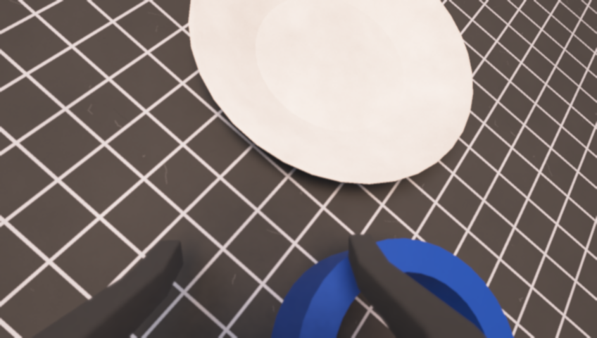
1. What's the as-the-crow-flies distance from the spot at pixel column 473, row 13 to the plate near column 338, row 81? No need to be exact.
162 mm
2. How far from the camera would you say the plate near column 338, row 81 is? No need to be exact.
243 mm
3. When you look at this photo, can you tell me which of the two, the spot at pixel column 193, row 231 or the spot at pixel column 219, row 8, is positioned farther away from the camera that took it?
the spot at pixel column 219, row 8
4. how far is the spot at pixel column 410, row 173 from the spot at pixel column 196, row 77 in real life
No need to be exact.
140 mm
5. How far away does the spot at pixel column 473, row 13 sit from the point where this was shot? No need to be exact.
313 mm
6. Could you estimate how much farther the spot at pixel column 497, row 72 is from the camera than the spot at pixel column 196, row 77? No need to be exact.
78 mm
7. If you measured from the camera, would the spot at pixel column 545, row 62 or the spot at pixel column 410, row 173 be closer?
the spot at pixel column 410, row 173
